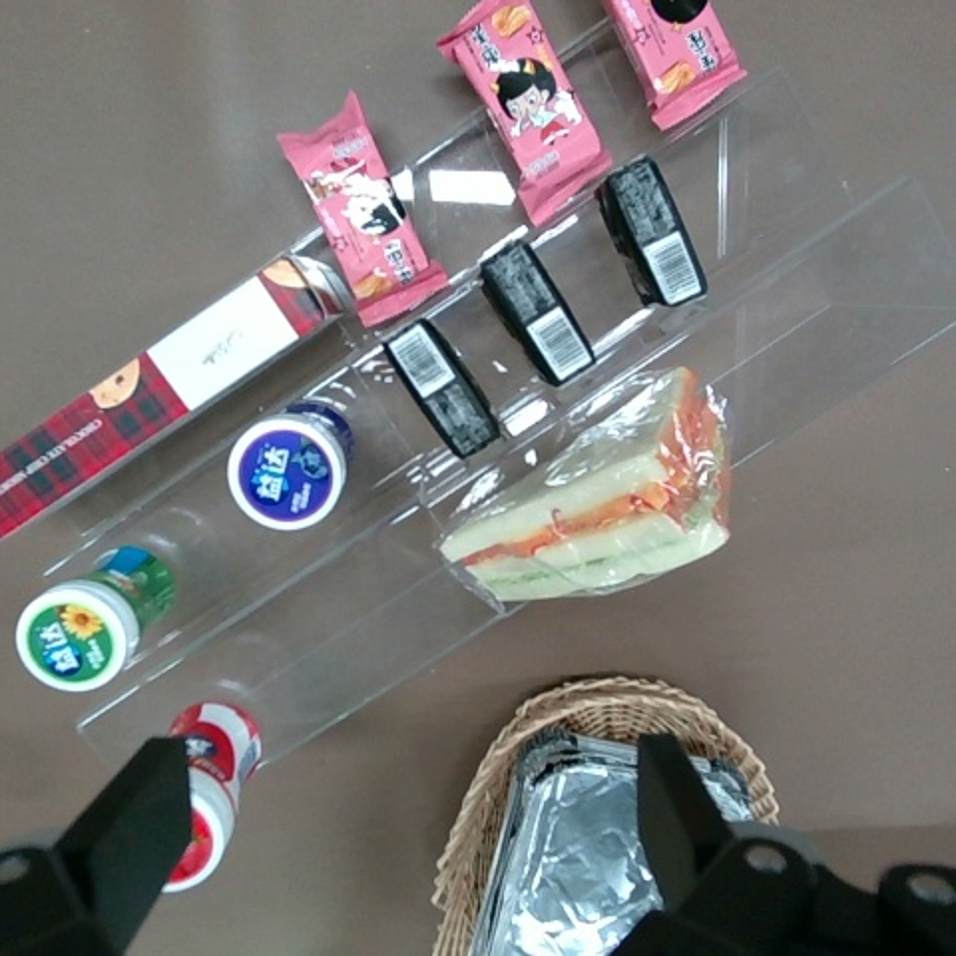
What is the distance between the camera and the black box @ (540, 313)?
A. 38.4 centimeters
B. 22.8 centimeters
A.
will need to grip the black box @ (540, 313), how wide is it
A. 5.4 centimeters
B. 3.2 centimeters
B.
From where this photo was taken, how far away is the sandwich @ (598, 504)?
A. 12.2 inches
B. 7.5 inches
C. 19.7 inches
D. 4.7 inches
A.
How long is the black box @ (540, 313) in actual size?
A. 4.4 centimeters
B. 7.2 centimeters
B.
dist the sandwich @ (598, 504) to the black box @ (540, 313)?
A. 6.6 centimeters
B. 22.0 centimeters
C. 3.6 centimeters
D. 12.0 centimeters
D.
